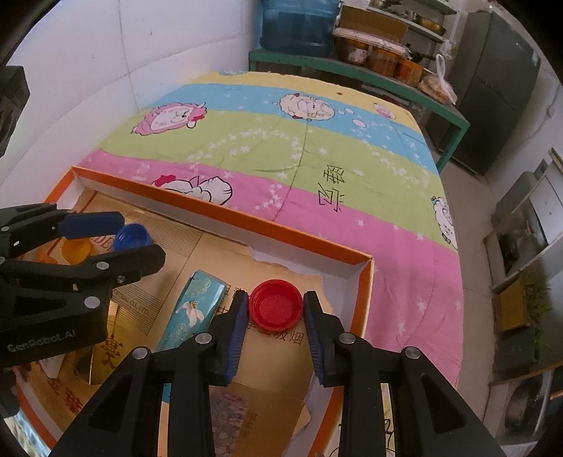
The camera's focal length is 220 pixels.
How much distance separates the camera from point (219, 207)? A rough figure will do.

5 inches

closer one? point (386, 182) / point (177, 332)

point (177, 332)

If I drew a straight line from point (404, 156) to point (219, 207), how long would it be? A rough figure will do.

10 inches

